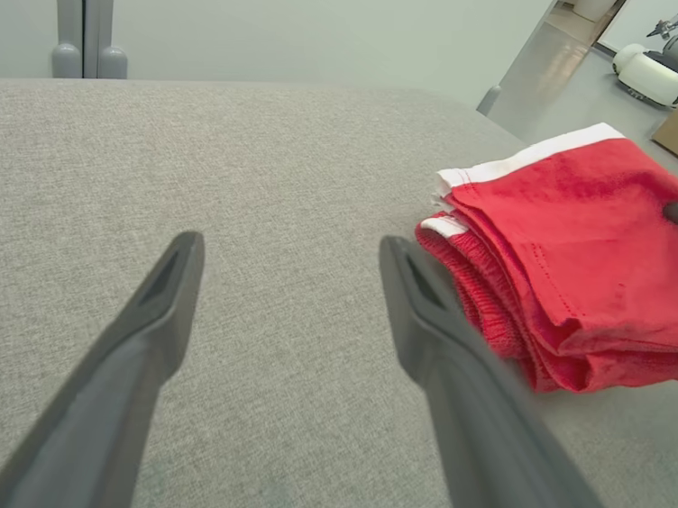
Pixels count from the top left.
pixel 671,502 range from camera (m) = 0.278
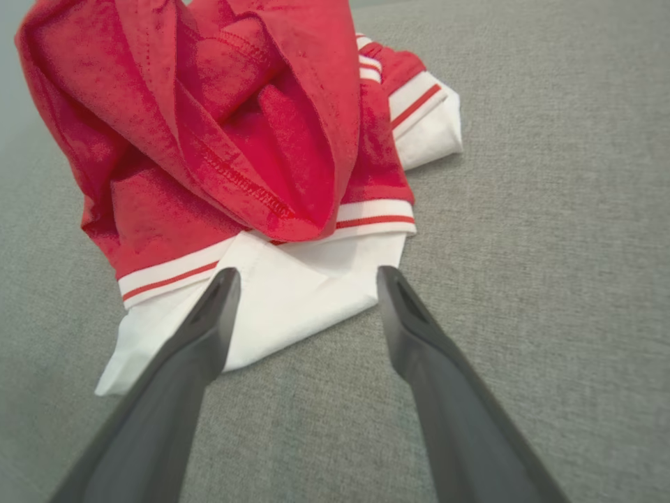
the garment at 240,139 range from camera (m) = 0.163
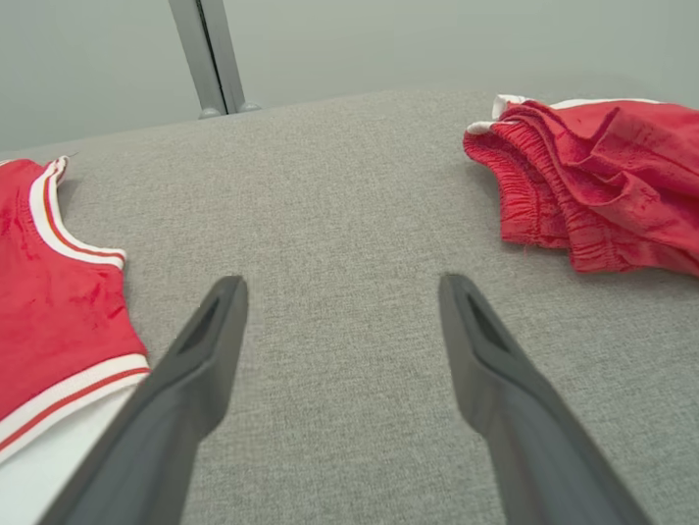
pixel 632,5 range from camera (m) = 0.749
